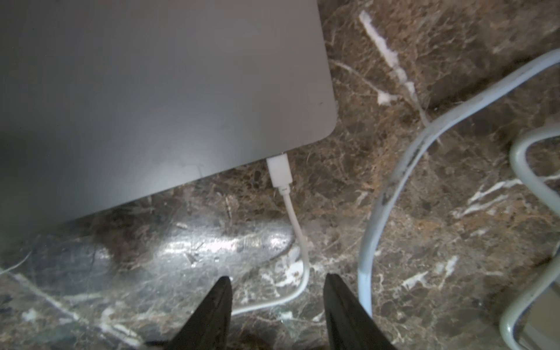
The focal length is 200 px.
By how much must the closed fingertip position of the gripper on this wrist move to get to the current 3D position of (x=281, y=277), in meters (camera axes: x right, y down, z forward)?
(0.001, 0.014, 0.035)

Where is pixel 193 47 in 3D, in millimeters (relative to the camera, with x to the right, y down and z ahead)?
(-36, -50, 83)

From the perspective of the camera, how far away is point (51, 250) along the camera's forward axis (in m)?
0.109

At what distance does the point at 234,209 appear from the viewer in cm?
11.6

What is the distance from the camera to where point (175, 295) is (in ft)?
0.408

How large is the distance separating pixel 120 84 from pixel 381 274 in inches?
7.20

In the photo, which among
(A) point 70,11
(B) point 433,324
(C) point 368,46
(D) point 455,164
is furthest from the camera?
(B) point 433,324

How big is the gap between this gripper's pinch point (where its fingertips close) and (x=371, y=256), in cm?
4.9

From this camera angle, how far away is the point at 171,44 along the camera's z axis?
0.270 feet

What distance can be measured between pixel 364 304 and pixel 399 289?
0.047 m

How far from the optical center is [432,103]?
4.52 inches

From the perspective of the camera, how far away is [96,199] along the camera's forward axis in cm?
9.3

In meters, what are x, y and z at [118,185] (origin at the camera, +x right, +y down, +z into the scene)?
(-0.076, 0.005, 0.093)

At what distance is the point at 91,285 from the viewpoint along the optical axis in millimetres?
117

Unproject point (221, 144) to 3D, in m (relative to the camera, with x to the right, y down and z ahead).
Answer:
(-0.027, -0.013, 0.094)

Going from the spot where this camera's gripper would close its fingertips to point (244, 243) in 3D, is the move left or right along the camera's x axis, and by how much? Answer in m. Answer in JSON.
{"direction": "left", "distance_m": 0.022}

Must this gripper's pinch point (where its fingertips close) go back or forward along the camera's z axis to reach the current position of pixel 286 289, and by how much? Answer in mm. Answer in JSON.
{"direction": "forward", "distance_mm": 38}

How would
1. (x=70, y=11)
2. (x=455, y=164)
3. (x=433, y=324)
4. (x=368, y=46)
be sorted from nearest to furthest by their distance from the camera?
(x=70, y=11), (x=368, y=46), (x=455, y=164), (x=433, y=324)

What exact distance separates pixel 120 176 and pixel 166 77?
0.048 meters

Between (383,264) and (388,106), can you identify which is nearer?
(388,106)

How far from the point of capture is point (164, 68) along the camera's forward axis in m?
0.084

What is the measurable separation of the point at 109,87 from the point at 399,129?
14.8 cm

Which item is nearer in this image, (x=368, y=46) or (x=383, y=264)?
(x=368, y=46)

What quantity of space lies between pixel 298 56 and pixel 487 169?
5.64 inches

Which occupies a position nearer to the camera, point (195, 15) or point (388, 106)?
point (195, 15)

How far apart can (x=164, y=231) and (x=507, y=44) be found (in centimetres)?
22.1

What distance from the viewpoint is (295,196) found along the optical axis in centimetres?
11.8
